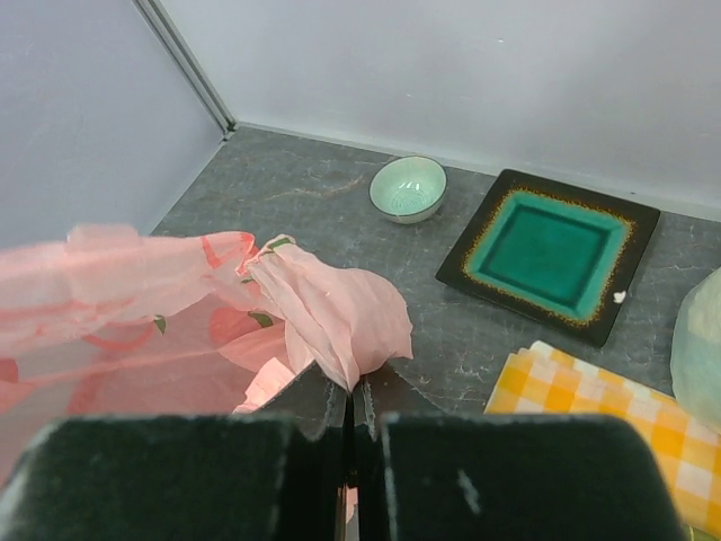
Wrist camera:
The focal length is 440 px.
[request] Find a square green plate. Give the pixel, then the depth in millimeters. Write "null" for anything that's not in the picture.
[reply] [549, 250], 563 mm
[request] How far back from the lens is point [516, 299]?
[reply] Approximately 536 mm
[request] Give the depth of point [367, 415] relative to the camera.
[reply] Approximately 76 mm
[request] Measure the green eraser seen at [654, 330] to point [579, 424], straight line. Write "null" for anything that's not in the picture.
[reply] null
